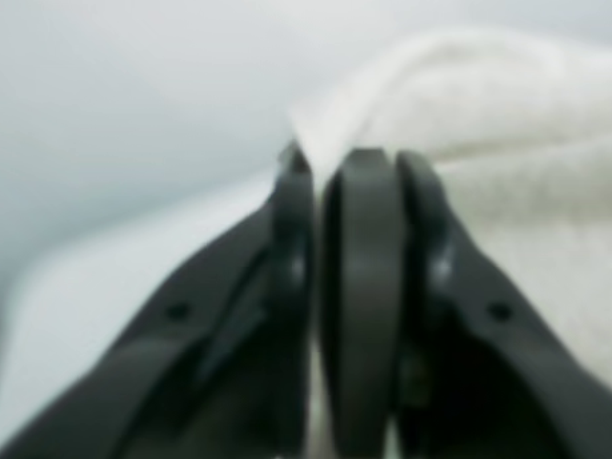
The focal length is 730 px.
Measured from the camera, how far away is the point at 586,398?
7.2 centimetres

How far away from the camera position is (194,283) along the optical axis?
9.3 centimetres

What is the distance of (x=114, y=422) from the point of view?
0.069 meters

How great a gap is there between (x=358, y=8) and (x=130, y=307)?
26.6 cm

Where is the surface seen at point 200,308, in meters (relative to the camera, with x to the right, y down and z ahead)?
(-0.012, 0.010, 0.088)

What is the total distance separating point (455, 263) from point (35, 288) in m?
0.538

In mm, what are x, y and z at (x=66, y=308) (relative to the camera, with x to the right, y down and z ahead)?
(-177, 59, 548)

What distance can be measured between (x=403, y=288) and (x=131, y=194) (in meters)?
0.570

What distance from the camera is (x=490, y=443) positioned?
8.1 cm

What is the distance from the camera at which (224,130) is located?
1.926ft

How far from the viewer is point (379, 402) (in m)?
0.099

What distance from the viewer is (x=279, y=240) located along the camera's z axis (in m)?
0.096

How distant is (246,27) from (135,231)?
178mm

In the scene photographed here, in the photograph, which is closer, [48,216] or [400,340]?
[400,340]

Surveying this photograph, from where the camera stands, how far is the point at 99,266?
56.4 cm

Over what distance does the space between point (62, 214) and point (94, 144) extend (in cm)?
9.1

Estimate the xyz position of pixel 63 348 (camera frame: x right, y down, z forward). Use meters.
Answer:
(-0.170, 0.084, 0.520)

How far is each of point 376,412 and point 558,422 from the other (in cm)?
3.5

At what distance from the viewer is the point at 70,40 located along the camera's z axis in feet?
1.765
